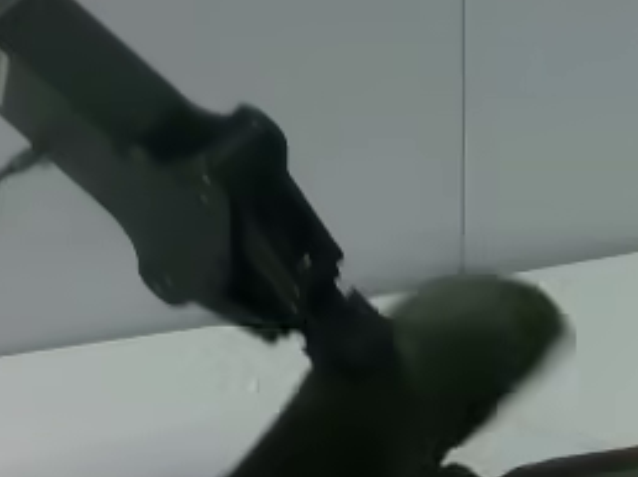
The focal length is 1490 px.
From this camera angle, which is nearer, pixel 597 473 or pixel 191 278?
pixel 191 278

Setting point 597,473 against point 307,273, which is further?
point 597,473

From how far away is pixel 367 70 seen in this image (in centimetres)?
102.3

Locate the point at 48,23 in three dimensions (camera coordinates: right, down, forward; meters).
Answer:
(-0.092, -0.073, 0.509)

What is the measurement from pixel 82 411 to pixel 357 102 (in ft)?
1.100

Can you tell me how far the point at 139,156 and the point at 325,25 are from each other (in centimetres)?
51.4

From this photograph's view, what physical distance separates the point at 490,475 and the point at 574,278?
43.2 cm

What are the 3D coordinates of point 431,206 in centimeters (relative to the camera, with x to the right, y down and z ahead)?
(8.1, -2.3, 107.6)

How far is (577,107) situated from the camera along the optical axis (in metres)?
1.138

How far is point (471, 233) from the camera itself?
3.617 ft

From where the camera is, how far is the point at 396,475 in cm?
56.6

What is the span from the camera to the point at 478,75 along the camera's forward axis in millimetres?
1080

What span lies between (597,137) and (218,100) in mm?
339

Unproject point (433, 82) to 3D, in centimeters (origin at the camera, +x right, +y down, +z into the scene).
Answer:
(8.2, -11.1, 105.8)

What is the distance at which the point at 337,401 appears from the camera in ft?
1.809

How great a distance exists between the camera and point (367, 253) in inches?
41.33

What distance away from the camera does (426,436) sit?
0.573m

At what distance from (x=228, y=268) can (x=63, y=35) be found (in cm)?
9.7

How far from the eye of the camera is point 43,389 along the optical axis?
0.829 m

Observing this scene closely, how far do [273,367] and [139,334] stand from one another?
0.125 m
